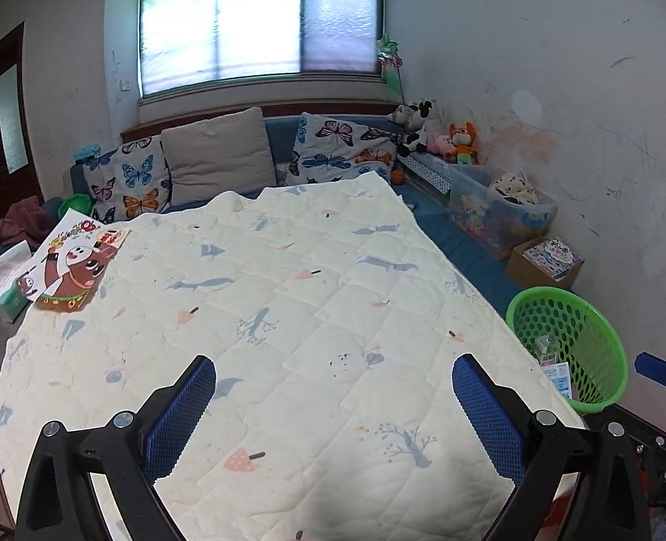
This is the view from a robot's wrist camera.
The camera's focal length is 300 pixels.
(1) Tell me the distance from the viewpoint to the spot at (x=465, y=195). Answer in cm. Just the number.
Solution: 109
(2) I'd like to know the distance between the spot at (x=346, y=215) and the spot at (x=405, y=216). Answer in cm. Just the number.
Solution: 12
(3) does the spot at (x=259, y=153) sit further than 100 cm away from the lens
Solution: yes
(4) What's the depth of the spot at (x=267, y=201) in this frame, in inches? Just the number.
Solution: 24
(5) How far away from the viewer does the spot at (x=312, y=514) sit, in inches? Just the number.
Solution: 7
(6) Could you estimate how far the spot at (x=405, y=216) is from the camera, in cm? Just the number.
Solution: 57
